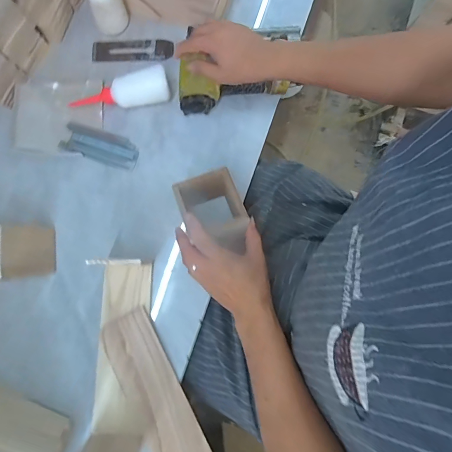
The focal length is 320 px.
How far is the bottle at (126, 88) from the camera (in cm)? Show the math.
Opposite edges: (69, 105), (166, 74)
Physical size ≈ 18.0 cm
Size in pixels = √((166 - 69)² + (105 - 74)²) = 102 px
Depth = focal length × physical size / size in pixels = 320 × 18.0 / 102 = 56.5 cm
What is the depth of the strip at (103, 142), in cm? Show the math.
Opposite edges: (61, 141), (134, 165)
Physical size ≈ 13.7 cm
Size in pixels = √((134 - 61)² + (165 - 141)²) = 77 px
Depth = focal length × physical size / size in pixels = 320 × 13.7 / 77 = 56.9 cm
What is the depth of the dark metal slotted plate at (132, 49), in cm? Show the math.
Opposite edges: (92, 51), (173, 50)
Physical size ≈ 15.8 cm
Size in pixels = √((173 - 92)² + (51 - 50)²) = 81 px
Depth = focal length × physical size / size in pixels = 320 × 15.8 / 81 = 62.4 cm
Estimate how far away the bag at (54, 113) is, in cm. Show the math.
Opposite edges: (14, 118), (103, 118)
Physical size ≈ 16.0 cm
Size in pixels = 103 - 14 = 89 px
Depth = focal length × physical size / size in pixels = 320 × 16.0 / 89 = 57.5 cm
